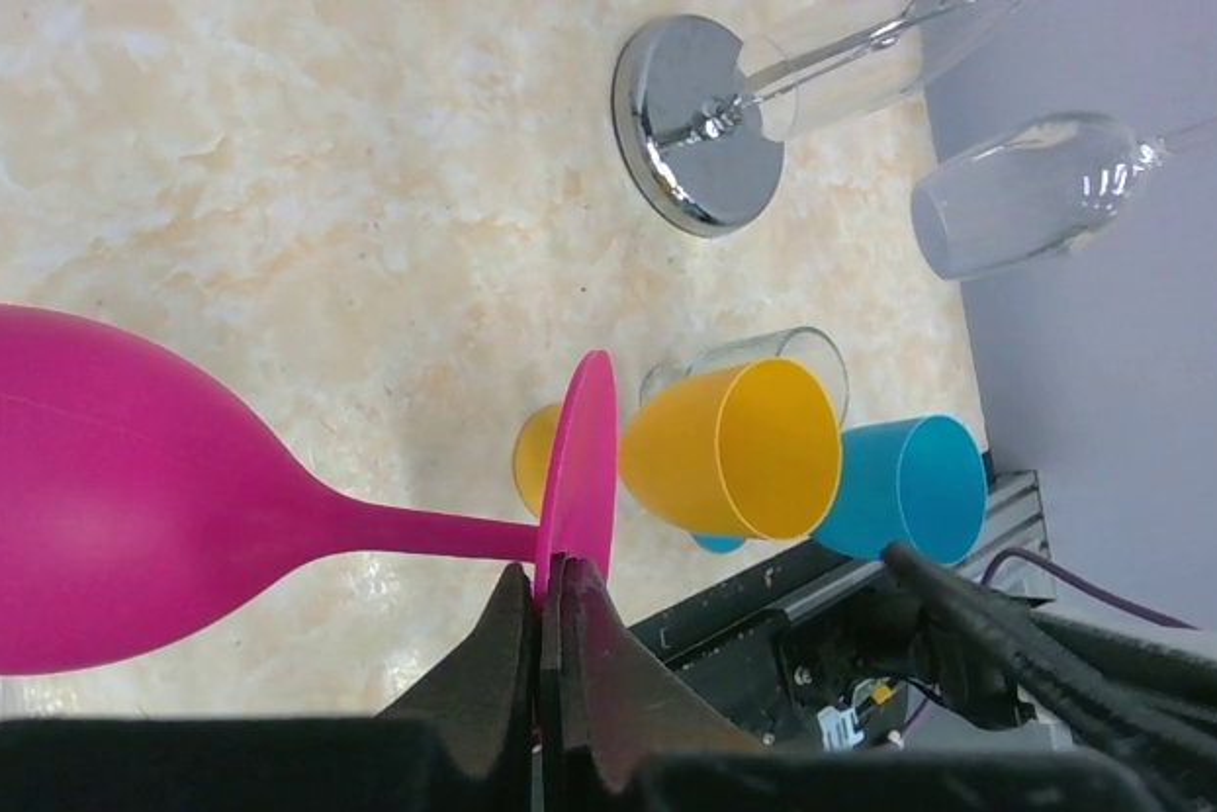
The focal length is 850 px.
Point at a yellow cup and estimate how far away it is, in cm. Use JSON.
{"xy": [767, 431], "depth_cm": 40.8}
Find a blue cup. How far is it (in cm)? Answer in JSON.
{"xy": [910, 478], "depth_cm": 47.4}
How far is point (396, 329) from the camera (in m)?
0.454
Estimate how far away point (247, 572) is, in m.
0.163
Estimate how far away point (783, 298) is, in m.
0.635
